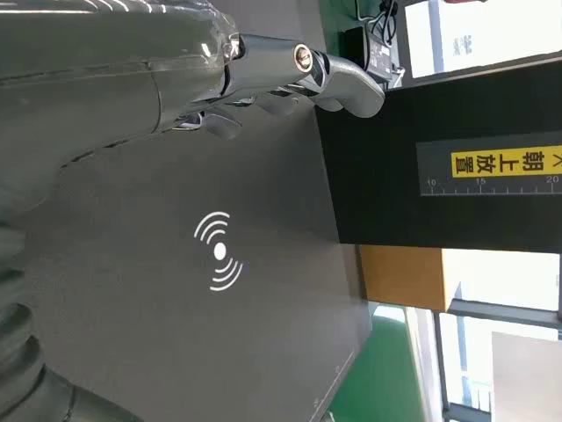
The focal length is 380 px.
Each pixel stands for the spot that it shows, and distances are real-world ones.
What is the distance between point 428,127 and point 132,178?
23.7cm

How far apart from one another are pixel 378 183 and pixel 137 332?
247 mm

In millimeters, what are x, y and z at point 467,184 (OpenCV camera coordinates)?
(153, -22, 308)

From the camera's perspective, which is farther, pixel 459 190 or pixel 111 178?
pixel 459 190

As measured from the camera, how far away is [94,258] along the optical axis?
15.8 cm

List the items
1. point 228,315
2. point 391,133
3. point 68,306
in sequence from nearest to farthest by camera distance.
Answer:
1. point 68,306
2. point 228,315
3. point 391,133

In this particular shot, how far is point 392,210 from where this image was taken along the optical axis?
35.1cm

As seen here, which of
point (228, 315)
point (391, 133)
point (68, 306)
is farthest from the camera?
point (391, 133)

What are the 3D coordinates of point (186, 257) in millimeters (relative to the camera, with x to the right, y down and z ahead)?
(-51, 25, 205)

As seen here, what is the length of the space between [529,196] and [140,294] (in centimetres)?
28.5

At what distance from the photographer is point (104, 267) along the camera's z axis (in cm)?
16.2

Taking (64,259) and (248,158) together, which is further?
(248,158)

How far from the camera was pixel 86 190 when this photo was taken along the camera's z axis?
157 millimetres

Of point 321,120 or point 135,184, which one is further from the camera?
point 321,120

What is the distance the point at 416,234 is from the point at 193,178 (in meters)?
0.223

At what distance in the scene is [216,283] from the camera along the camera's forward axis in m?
0.225

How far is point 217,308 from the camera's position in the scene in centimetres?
22.4

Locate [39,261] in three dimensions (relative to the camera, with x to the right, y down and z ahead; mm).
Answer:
(-89, 19, 140)

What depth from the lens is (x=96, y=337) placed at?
0.157 m

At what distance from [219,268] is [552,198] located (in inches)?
9.87

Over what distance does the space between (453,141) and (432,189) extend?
0.144 feet

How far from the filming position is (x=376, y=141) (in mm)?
336

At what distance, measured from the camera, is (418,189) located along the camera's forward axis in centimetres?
33.1
